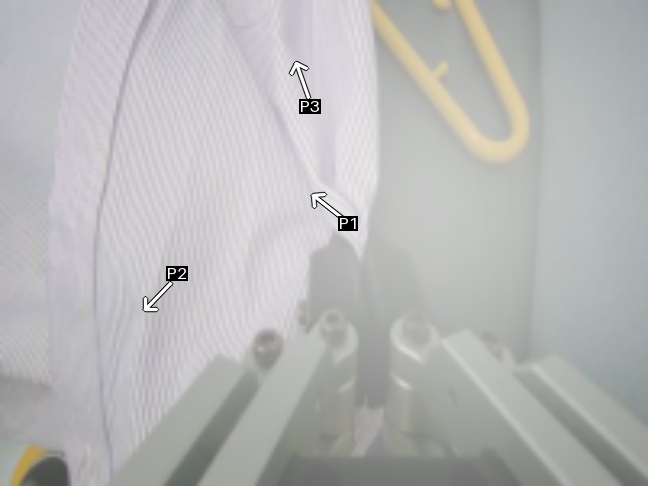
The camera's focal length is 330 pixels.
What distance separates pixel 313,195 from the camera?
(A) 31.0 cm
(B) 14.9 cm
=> (B) 14.9 cm
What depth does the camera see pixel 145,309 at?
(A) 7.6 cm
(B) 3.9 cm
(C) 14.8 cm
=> (C) 14.8 cm
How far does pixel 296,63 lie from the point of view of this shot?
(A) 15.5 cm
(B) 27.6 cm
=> (A) 15.5 cm
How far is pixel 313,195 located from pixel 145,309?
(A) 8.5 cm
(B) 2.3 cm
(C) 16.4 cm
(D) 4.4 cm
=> (A) 8.5 cm
